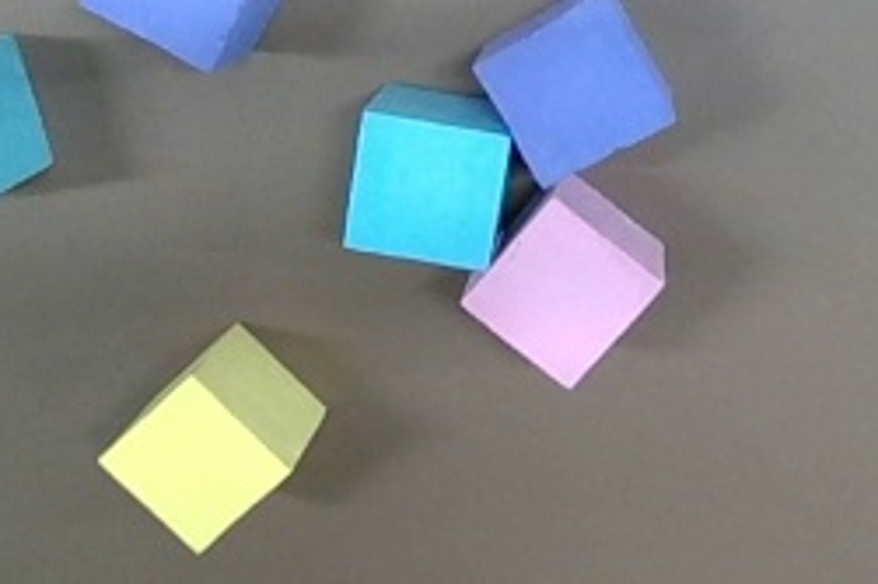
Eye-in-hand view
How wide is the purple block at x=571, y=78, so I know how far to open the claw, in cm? About 6.3 centimeters
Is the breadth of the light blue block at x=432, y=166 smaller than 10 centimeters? Yes
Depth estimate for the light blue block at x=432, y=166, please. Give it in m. About 0.549 meters
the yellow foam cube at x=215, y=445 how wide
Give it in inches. About 3.2 inches
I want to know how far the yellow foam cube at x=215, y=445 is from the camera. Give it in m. About 0.569 meters
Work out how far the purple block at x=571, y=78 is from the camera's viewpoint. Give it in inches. About 21.3 inches
